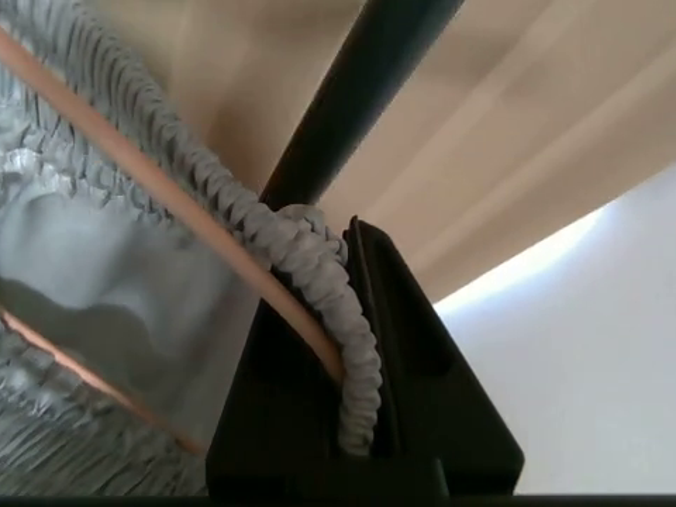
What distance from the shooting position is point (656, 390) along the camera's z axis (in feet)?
2.560

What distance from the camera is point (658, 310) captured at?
774mm

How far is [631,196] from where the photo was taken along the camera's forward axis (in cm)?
79.8

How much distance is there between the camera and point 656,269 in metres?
0.773

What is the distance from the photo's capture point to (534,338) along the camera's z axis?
951 mm
